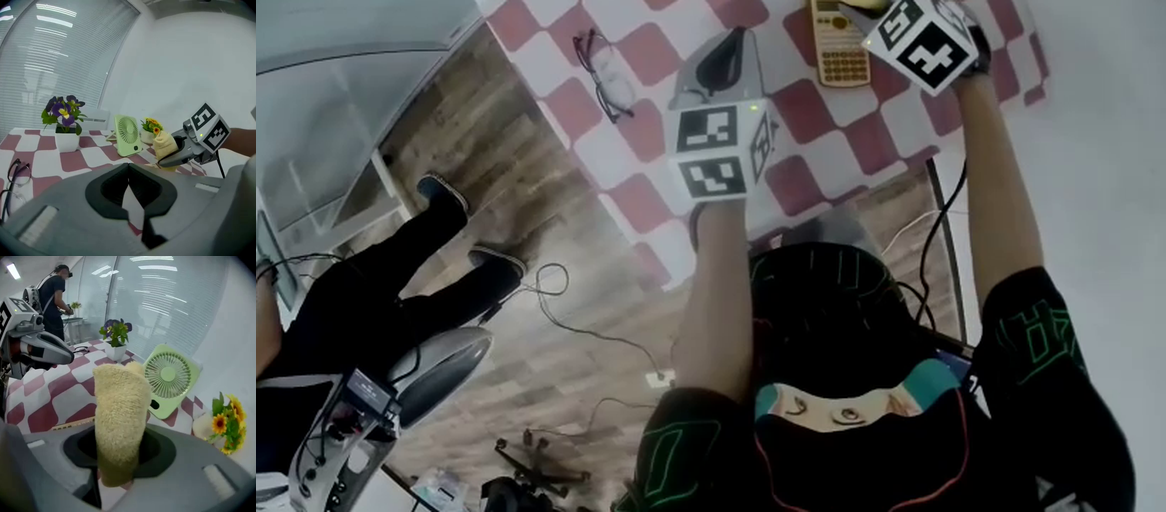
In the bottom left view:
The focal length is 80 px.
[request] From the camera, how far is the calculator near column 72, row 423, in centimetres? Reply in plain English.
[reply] The camera sees the calculator near column 72, row 423 at a depth of 11.3 cm.
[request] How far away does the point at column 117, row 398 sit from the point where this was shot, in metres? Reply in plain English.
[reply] Seen from the camera, the point at column 117, row 398 lies at a depth of 0.064 m.
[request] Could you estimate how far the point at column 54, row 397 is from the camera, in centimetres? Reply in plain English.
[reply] Looking through the camera, the point at column 54, row 397 is about 14.2 cm away.
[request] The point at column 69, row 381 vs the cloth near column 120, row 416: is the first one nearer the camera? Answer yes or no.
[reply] no
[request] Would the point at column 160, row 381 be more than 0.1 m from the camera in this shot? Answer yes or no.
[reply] yes
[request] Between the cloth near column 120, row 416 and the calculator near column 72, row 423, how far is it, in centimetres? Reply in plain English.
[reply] Taking depth into account, the calculator near column 72, row 423 and the cloth near column 120, row 416 are 12.1 cm apart.
